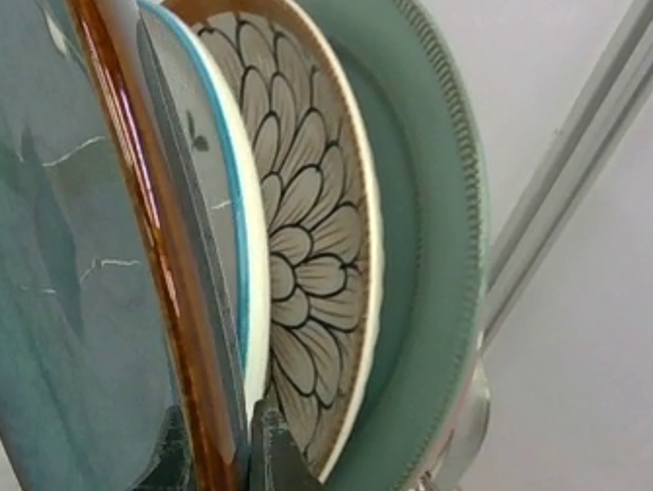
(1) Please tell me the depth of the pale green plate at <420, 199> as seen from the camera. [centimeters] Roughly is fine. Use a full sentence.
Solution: The pale green plate at <420, 199> lies at roughly 22 cm from the camera.
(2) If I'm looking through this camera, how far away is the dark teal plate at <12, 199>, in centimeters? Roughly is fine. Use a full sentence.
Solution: From where the picture was taken, the dark teal plate at <12, 199> is about 17 cm away.
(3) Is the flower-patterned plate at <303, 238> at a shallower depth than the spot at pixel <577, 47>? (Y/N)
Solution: Y.
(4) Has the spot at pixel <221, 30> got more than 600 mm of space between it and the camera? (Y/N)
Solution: N.
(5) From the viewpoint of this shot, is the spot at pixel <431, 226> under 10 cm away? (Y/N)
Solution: N.
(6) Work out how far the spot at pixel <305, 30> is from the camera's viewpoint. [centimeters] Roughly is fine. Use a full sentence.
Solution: The spot at pixel <305, 30> sits 23 cm from the camera.
